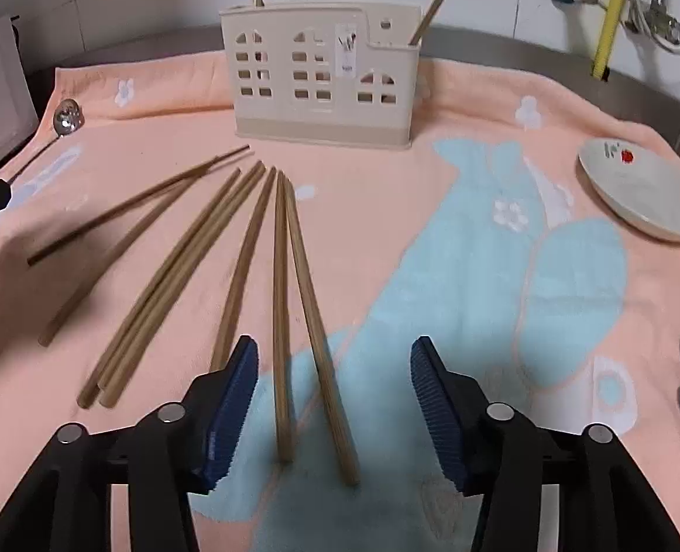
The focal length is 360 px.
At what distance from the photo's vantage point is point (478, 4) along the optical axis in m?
0.311

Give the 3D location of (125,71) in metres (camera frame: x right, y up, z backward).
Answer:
(-0.320, 0.300, -0.402)

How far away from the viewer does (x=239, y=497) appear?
13.5 cm

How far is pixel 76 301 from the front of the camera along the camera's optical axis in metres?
0.205

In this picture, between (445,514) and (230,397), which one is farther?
(445,514)

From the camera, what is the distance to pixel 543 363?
0.589 ft

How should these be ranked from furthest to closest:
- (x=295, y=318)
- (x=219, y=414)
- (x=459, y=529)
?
1. (x=295, y=318)
2. (x=459, y=529)
3. (x=219, y=414)

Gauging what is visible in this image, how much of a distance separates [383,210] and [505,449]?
22.6 centimetres

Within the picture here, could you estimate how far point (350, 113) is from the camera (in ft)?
1.049

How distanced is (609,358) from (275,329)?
0.207m

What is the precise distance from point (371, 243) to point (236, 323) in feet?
0.348

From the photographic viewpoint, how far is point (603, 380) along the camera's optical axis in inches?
6.57

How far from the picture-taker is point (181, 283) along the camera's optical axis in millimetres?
218

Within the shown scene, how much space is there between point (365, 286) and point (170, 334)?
122 millimetres

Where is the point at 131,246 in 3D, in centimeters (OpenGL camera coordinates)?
(-16.0, 2.1, -24.4)

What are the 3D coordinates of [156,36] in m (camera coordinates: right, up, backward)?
(-0.259, 0.334, -0.375)

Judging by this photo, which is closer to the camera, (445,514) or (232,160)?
(445,514)

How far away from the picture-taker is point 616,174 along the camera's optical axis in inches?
12.33

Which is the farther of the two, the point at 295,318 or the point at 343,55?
the point at 343,55

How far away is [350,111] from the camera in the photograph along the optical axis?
319 millimetres

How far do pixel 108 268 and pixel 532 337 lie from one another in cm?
29.1

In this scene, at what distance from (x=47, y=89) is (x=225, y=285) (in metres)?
0.605

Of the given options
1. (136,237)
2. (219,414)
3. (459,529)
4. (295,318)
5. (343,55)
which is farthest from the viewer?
(343,55)
